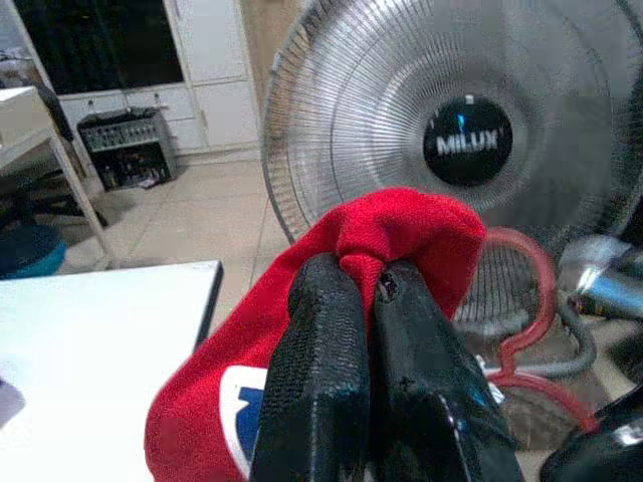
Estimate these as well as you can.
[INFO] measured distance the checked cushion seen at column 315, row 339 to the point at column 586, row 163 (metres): Checked cushion not visible
[INFO] cloth position in the image: column 402, row 241
